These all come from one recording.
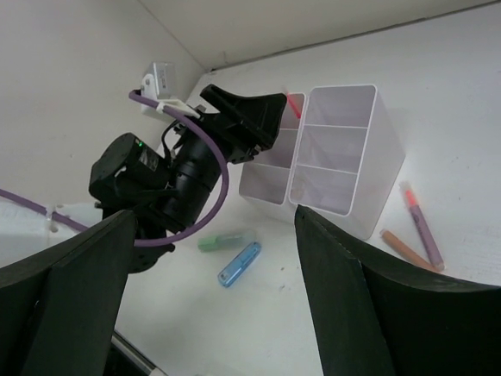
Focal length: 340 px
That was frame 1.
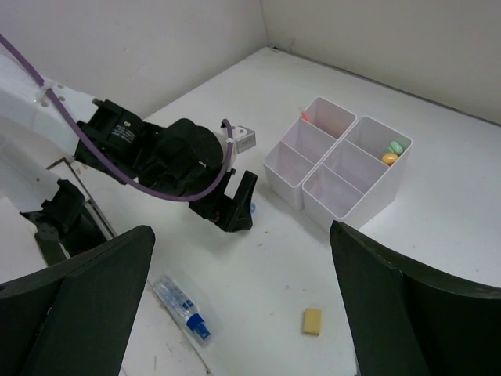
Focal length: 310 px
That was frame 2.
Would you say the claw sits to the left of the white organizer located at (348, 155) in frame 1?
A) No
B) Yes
B
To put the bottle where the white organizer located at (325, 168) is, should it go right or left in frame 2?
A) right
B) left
A
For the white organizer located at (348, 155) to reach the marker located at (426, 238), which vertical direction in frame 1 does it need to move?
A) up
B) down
B
